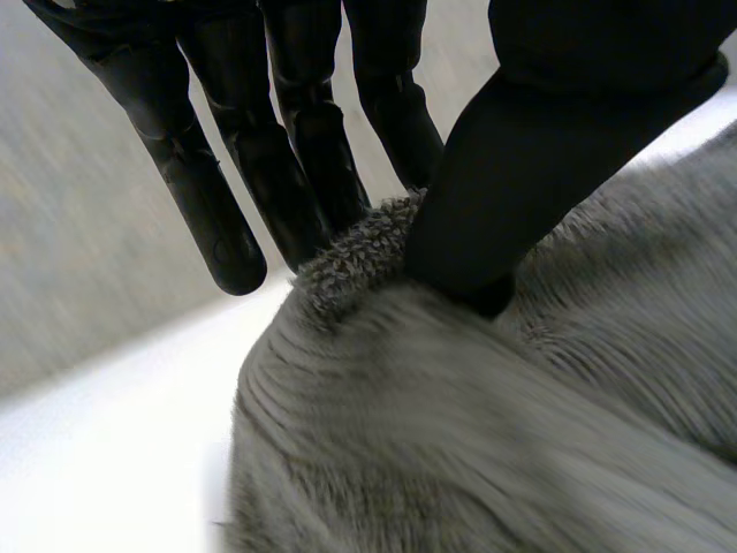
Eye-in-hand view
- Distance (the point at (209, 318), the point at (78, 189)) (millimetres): 184
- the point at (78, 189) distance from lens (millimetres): 456
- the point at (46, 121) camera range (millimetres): 435
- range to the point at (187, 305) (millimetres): 522
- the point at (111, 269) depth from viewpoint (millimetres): 482
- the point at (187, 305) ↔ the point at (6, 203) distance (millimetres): 196
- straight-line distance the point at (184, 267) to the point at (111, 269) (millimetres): 74
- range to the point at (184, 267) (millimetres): 514
